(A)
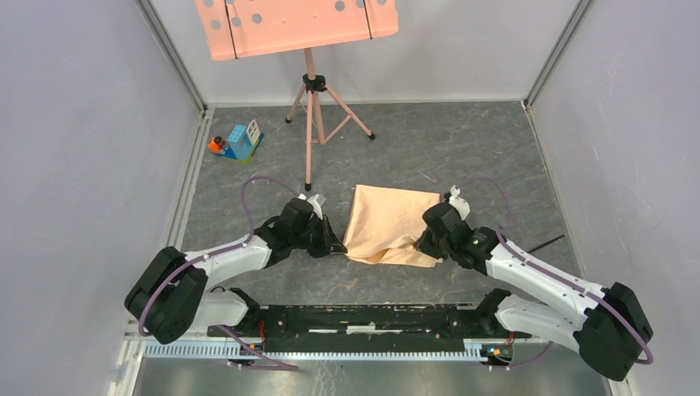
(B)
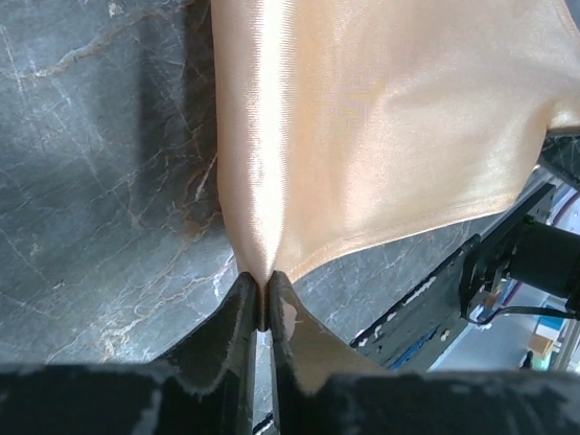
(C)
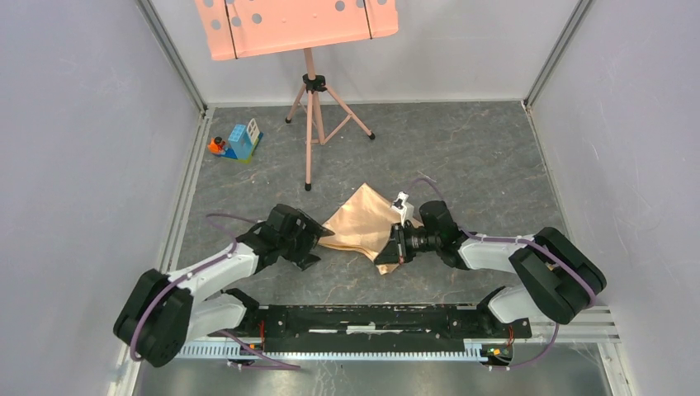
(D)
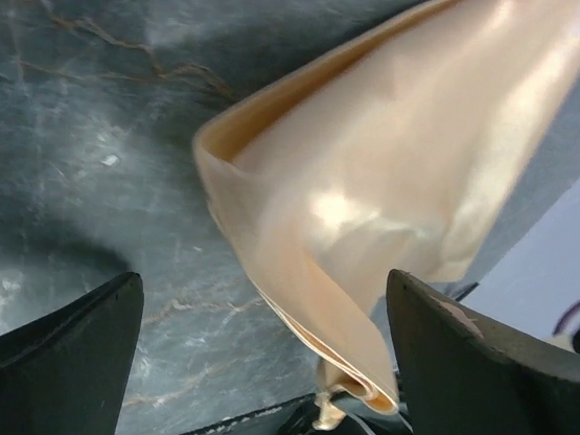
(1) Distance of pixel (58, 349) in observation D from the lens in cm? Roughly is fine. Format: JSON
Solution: {"value_cm": 9}
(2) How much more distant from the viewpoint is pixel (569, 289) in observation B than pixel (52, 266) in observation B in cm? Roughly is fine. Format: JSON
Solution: {"value_cm": 29}
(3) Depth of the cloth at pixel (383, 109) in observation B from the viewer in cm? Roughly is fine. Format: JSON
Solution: {"value_cm": 20}
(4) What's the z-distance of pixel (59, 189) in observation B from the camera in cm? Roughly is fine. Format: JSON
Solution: {"value_cm": 12}
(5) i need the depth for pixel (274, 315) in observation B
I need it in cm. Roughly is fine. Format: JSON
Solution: {"value_cm": 10}
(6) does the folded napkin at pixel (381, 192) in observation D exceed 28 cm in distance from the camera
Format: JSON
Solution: {"value": false}
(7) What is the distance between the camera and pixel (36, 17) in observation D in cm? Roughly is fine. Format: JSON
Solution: {"value_cm": 8}
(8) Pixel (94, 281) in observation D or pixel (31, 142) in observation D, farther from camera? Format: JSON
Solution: {"value": "pixel (94, 281) in observation D"}
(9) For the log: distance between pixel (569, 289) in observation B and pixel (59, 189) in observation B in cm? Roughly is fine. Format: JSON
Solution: {"value_cm": 44}
